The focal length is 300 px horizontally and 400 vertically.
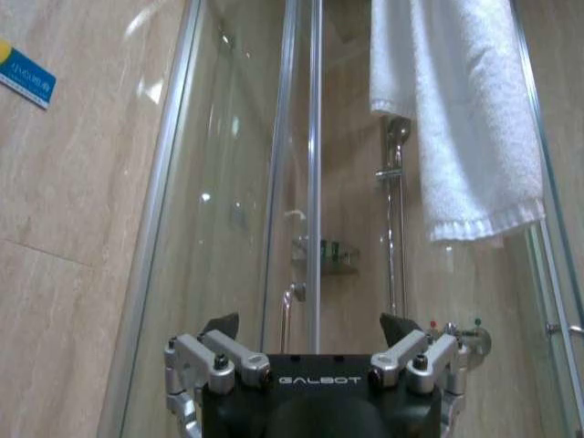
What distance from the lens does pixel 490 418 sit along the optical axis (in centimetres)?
92.0

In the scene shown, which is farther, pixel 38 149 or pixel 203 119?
pixel 203 119

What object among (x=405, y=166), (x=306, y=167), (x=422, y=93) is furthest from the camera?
(x=405, y=166)

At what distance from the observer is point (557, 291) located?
1.999 feet

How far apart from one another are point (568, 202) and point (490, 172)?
91.6 centimetres

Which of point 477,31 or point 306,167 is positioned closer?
point 477,31

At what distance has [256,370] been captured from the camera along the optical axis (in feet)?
0.417

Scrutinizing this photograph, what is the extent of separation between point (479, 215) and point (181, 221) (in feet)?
2.161

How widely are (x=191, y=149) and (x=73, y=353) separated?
17.71 inches

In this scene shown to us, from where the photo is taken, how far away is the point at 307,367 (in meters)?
0.139

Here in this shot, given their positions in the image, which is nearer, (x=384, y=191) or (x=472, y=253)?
(x=472, y=253)

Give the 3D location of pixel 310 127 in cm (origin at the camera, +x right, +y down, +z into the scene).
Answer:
(3.0, -14.2, 57.5)

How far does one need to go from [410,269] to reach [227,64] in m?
0.894

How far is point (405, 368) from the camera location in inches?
5.43

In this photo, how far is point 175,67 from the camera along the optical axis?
0.863 m

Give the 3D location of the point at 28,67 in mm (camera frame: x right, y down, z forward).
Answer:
(-524, -233, 586)

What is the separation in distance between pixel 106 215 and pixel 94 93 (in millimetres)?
213

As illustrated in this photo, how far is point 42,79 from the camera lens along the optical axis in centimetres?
60.1

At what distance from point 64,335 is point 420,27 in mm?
765

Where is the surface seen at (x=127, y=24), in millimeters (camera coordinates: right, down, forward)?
(-434, -391, 767)

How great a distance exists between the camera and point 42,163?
0.585m

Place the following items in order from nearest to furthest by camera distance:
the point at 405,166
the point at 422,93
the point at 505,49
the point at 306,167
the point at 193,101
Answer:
1. the point at 505,49
2. the point at 422,93
3. the point at 306,167
4. the point at 193,101
5. the point at 405,166

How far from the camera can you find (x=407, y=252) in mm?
1204
